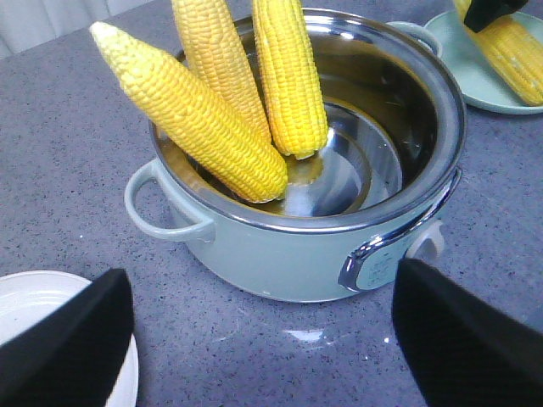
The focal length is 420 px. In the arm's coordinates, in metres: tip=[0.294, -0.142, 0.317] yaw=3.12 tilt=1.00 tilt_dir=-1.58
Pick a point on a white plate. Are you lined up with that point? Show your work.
White plate: pixel (30, 294)
Where the gripper would land, going straight down: below the image
Gap right in the image ≈ -0.197 m
Gap up in the image ≈ 0.089 m
Image right, in the arm's axes = (cos(yaw), sin(yaw)) = (cos(3.12), sin(3.12)) = (-1.000, 0.022)
Image up, in the arm's axes = (-sin(yaw), cos(yaw)) = (-0.022, -1.000)
Move = gap right · image right + gap up · image up = -0.197 · (-1.000, 0.022) + 0.089 · (-0.022, -1.000) = (0.195, -0.093) m
New position = tip + move = (0.294, -0.142) + (0.195, -0.093) = (0.489, -0.235) m
Length of the move = √(0.195² + (-0.093)²) = 0.216 m
Lined up (within 0.02 m)? 0.216 ≥ 0.02, so no
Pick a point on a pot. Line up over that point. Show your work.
Pot: pixel (368, 198)
Where the gripper would land, going straight down: below the image
Gap right in the image ≈ 0.101 m
Gap up in the image ≈ 0.174 m
Image right, in the arm's axes = (cos(yaw), sin(yaw)) = (cos(3.12), sin(3.12)) = (-1.000, 0.022)
Image up, in the arm's axes = (-sin(yaw), cos(yaw)) = (-0.022, -1.000)
Move = gap right · image right + gap up · image up = 0.101 · (-1.000, 0.022) + 0.174 · (-0.022, -1.000) = (-0.105, -0.172) m
New position = tip + move = (0.294, -0.142) + (-0.105, -0.172) = (0.189, -0.314) m
Length of the move = √((-0.105)² + (-0.172)²) = 0.202 m
Lined up already (within 0.02 m)? 0.202 ≥ 0.02, so no
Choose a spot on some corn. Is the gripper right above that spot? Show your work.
Corn: pixel (202, 123)
Where the gripper would land, going straight down: below the image
Gap right in the image ≈ -0.040 m
Gap up in the image ≈ 0.155 m
Image right, in the arm's axes = (cos(yaw), sin(yaw)) = (cos(3.12), sin(3.12)) = (-1.000, 0.022)
Image up, in the arm's axes = (-sin(yaw), cos(yaw)) = (-0.022, -1.000)
Move = gap right · image right + gap up · image up = -0.040 · (-1.000, 0.022) + 0.155 · (-0.022, -1.000) = (0.037, -0.156) m
New position = tip + move = (0.294, -0.142) + (0.037, -0.156) = (0.331, -0.298) m
Length of the move = √(0.037² + (-0.156)²) = 0.160 m
Lined up (within 0.02 m)? 0.160 ≥ 0.02, so no
